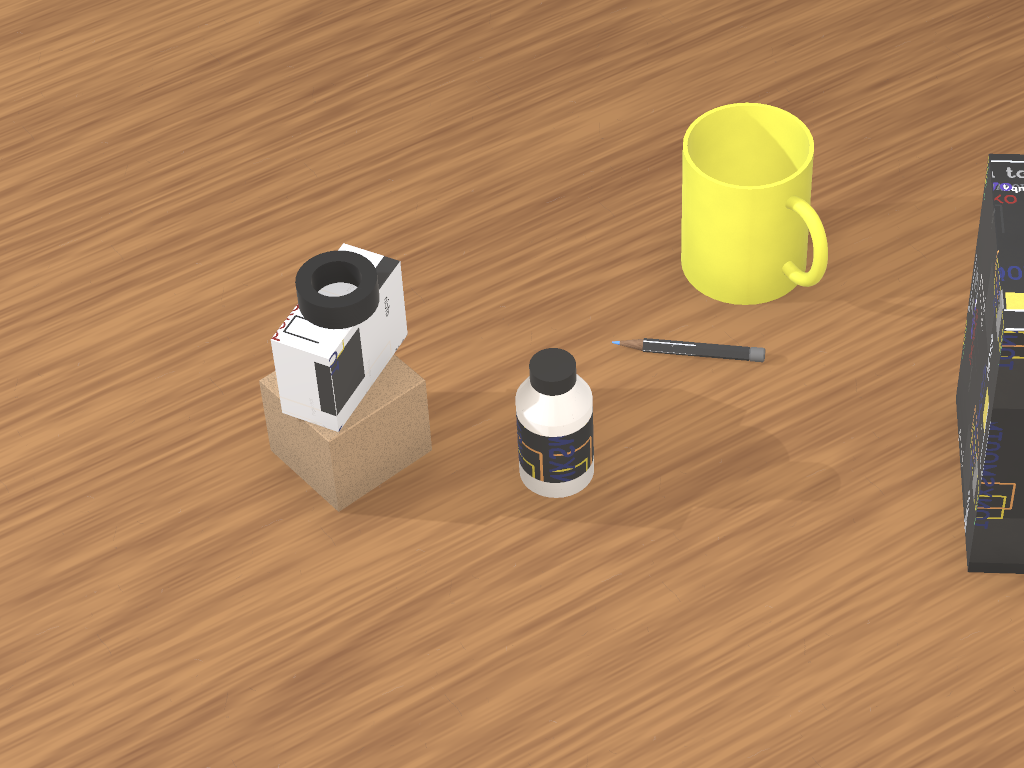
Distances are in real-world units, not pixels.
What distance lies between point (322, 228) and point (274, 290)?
0.071 metres

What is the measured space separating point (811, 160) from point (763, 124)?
6.4 centimetres

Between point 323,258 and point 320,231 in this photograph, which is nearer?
point 323,258

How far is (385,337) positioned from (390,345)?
13mm

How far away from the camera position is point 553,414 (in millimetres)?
1570

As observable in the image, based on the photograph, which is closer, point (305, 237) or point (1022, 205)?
point (1022, 205)

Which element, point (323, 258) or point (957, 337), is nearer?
point (323, 258)

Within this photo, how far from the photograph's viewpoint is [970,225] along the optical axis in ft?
5.860

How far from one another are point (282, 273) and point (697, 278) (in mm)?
300

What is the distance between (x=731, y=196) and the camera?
1.667m

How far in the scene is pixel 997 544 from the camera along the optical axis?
154.4 centimetres

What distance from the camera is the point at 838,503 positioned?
1.610 m

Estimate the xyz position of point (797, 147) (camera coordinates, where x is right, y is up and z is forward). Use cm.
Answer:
(20.0, 16.5, 171.9)

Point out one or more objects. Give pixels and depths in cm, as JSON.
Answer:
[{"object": "mug", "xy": [749, 222], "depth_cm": 168.1}]

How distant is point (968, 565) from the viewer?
5.125 ft

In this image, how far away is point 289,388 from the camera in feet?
5.139

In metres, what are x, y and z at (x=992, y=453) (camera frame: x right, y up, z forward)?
(0.290, -0.042, 1.483)

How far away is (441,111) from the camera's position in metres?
1.897
